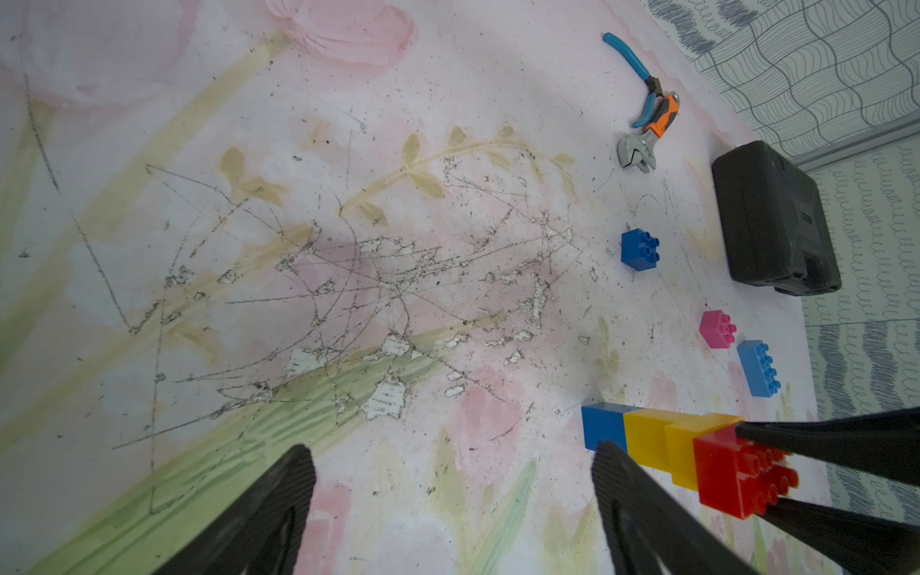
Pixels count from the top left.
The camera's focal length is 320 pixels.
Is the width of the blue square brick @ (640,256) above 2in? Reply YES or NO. NO
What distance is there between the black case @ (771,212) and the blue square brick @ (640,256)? 10.6in
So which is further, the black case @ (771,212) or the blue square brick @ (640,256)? The black case
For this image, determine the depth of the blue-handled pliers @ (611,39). 16.1in
